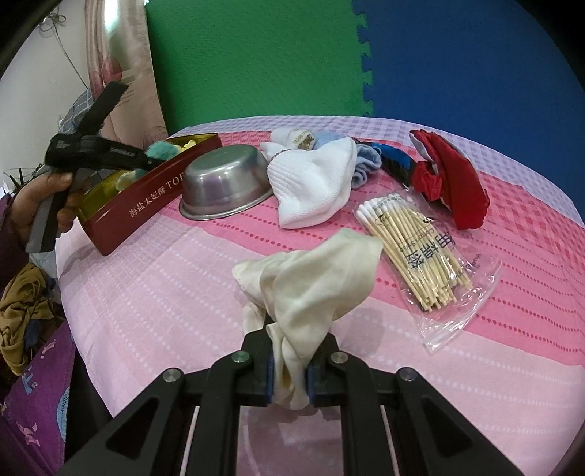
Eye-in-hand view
1. Please compare point 141,191 and the cream cloth at 314,282 and say which is nearer to the camera.
the cream cloth at 314,282
2. So how far away from us is the pink desk at 165,293 in this picture? Roughly is fine. Don't use digits.
fifteen centimetres
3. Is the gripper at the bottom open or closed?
The gripper is closed on a piece of fabric.
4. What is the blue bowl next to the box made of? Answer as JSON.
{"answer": "metal", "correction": "the bowl is silver, not blue"}
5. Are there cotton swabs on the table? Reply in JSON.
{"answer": "yes"}
6. Relative to the camera, is point 291,281 farther off than point 382,96? (Y/N)
N
